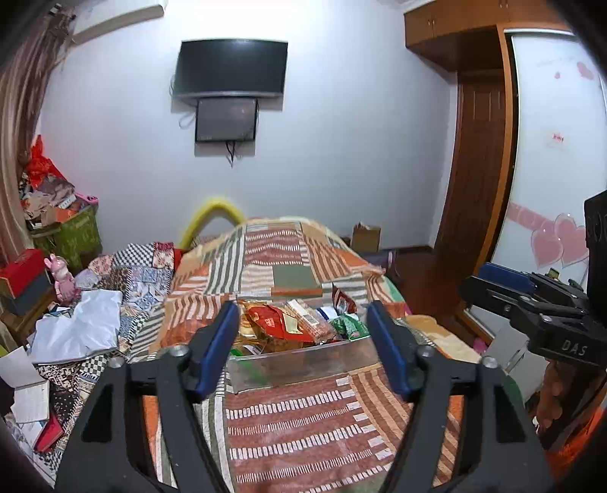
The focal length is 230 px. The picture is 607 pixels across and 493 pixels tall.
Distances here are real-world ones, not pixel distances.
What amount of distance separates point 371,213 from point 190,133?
5.126 ft

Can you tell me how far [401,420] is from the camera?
0.805 feet

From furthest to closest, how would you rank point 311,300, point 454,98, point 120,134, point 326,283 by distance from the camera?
1. point 454,98
2. point 120,134
3. point 326,283
4. point 311,300

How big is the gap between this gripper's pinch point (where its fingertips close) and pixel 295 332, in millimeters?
205

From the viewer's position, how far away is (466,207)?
1788 millimetres

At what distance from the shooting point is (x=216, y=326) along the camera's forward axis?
9.3cm

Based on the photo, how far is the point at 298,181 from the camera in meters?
1.64

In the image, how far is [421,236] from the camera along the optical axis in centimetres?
226.8

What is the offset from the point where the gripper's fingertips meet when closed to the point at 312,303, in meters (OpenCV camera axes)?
(0.015, 0.085, 0.340)

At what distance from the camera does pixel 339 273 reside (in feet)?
2.15

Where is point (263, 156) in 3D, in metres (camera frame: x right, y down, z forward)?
(-0.278, -0.605, 1.496)

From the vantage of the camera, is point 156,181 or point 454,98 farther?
point 454,98

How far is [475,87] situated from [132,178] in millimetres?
2995

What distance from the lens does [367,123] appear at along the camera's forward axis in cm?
160.1

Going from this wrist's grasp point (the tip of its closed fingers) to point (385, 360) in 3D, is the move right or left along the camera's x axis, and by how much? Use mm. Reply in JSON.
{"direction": "right", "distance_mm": 35}

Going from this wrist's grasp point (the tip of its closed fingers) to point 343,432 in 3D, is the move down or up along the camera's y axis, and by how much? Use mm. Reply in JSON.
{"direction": "down", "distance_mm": 218}

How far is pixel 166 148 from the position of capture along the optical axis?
4.149 ft

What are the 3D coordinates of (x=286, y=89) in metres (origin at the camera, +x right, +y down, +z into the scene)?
(-0.123, -1.065, 1.340)

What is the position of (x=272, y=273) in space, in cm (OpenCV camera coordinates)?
(-8.4, 7.7, 61.5)

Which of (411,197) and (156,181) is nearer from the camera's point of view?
(156,181)

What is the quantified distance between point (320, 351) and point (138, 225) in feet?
5.46

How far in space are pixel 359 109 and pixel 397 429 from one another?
73.31 inches

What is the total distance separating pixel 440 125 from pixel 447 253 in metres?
1.29

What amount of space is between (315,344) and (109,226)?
180.1cm

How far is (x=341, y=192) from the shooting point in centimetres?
177.6

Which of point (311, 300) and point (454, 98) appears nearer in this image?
point (311, 300)

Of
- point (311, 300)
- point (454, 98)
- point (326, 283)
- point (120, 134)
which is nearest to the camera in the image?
point (311, 300)
